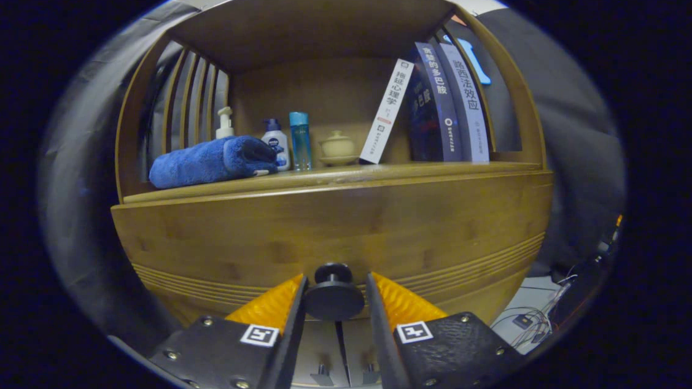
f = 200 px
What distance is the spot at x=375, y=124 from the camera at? 0.320 m.
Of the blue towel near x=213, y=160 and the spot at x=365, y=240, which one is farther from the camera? The blue towel near x=213, y=160.
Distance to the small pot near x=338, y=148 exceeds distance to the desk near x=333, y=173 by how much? 0.238 m.
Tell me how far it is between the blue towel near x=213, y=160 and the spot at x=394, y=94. 0.307 m.
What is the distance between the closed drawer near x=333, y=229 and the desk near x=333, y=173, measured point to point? 0.045 m.
